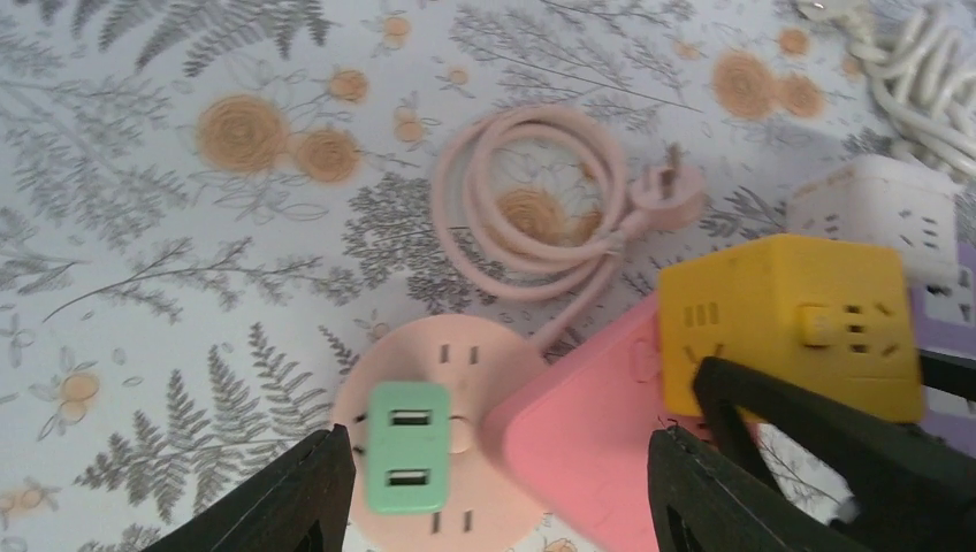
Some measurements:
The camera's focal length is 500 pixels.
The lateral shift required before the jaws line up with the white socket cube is 0.185 meters to the right.
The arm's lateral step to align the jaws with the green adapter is 0.033 meters to the left.
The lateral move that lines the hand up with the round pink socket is 0.015 meters to the left.
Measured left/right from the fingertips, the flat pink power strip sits 0.034 meters to the right.
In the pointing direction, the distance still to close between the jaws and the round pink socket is 0.096 meters.
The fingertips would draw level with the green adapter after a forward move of 0.065 meters.
